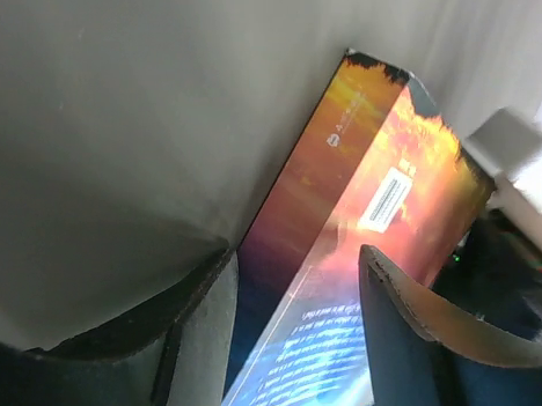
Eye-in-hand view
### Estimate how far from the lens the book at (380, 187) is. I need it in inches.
About 5.7 in from the camera.

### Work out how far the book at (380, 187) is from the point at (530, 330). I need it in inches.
I'd say 4.7 in.

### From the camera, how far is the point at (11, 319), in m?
0.093 m or so.

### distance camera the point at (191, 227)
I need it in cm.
It's roughly 12.4 cm from the lens.

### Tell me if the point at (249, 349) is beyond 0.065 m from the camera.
Yes.

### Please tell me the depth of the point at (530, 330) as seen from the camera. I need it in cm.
I'd say 20.1 cm.

